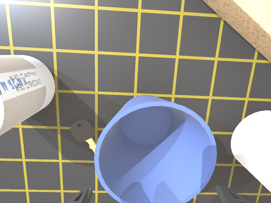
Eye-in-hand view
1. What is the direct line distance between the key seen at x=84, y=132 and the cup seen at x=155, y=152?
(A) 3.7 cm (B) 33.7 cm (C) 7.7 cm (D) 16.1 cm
(C) 7.7 cm
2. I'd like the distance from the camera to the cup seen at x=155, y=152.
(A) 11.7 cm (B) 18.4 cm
(B) 18.4 cm
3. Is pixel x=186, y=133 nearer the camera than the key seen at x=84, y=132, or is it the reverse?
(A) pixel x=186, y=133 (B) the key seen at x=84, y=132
(A) pixel x=186, y=133
